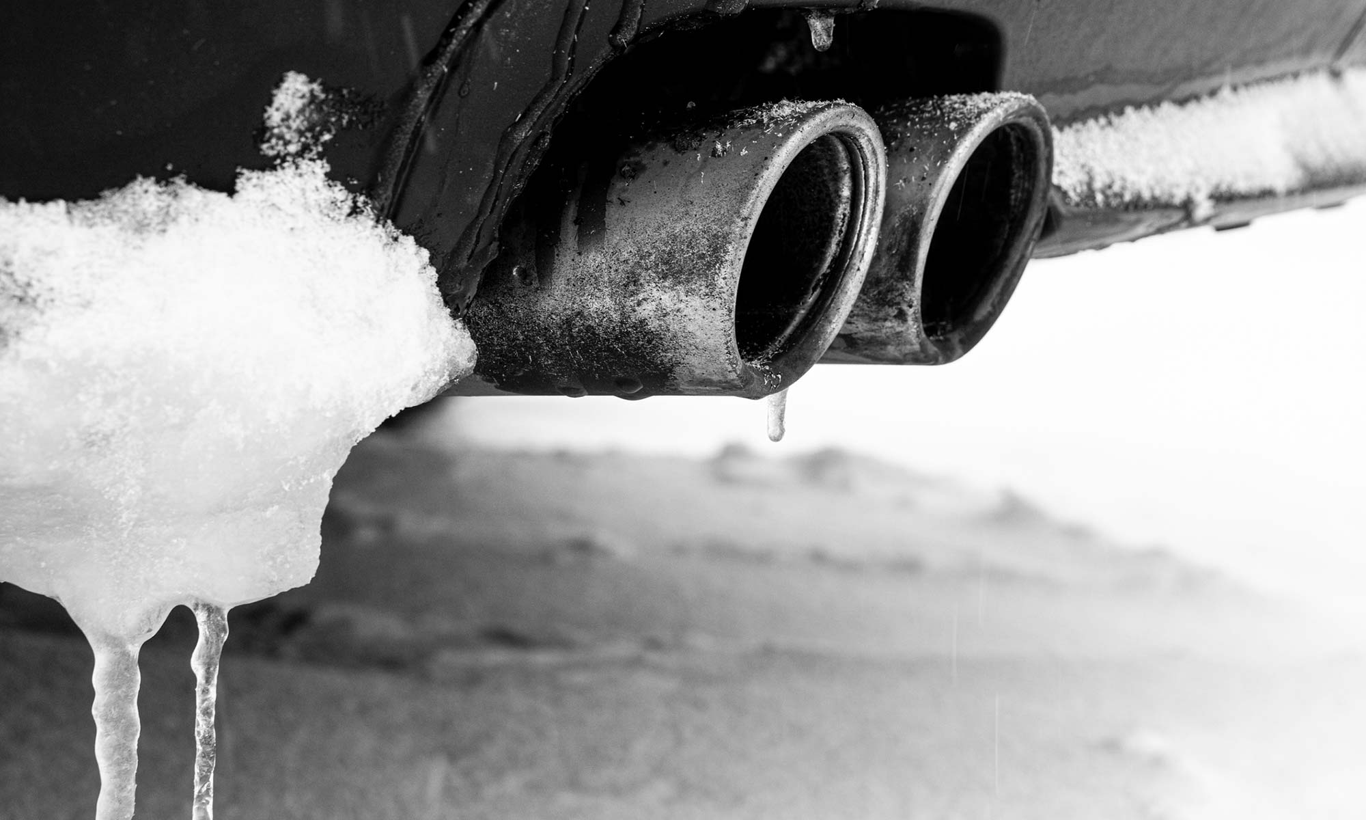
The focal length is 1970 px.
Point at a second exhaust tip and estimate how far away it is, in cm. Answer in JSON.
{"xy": [951, 227], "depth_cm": 62.2}
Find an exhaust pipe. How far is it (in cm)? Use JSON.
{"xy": [688, 262], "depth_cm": 47.3}
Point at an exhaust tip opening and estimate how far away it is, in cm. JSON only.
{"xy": [798, 249], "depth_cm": 53.3}
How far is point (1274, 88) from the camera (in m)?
0.668
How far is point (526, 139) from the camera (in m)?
0.467
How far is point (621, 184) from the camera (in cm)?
48.8
